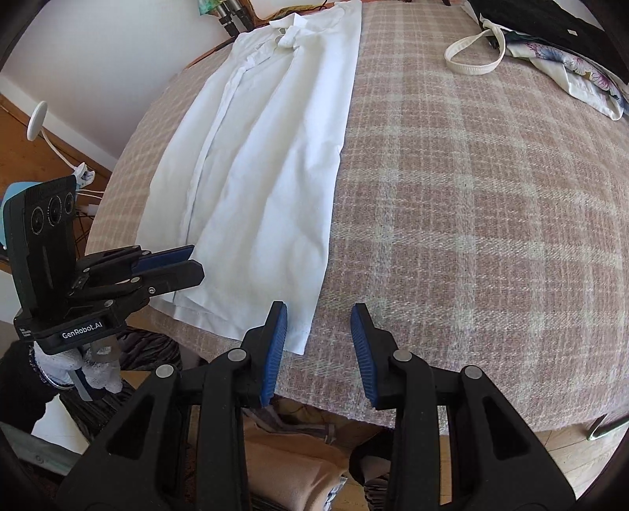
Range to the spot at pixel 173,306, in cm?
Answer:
around 17.5 cm
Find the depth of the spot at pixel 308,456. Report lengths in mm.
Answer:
around 310 mm
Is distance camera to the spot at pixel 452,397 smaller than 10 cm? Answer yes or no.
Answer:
yes
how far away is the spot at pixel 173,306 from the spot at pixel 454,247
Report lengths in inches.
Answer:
around 8.2 in
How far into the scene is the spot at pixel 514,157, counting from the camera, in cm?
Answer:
around 11.4 cm
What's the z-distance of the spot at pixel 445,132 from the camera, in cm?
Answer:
around 13.7 cm
